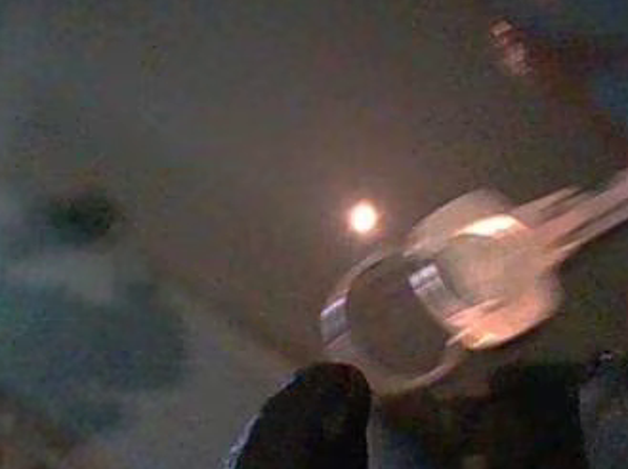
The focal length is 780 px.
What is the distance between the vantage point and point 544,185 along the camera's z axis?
0.14 meters

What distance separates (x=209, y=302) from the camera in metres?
0.13

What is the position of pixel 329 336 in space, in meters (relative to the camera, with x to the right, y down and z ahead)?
(0.003, 0.017, 0.125)

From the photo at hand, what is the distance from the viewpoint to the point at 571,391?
0.333ft

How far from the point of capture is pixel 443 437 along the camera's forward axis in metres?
0.11

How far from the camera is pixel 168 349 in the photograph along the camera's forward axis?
13.5 centimetres

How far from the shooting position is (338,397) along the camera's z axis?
0.07 m

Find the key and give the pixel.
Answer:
[472,273]

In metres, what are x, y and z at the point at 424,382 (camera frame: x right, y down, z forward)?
(0.017, 0.023, 0.117)

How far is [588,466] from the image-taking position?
0.07m

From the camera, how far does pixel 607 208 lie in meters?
0.11
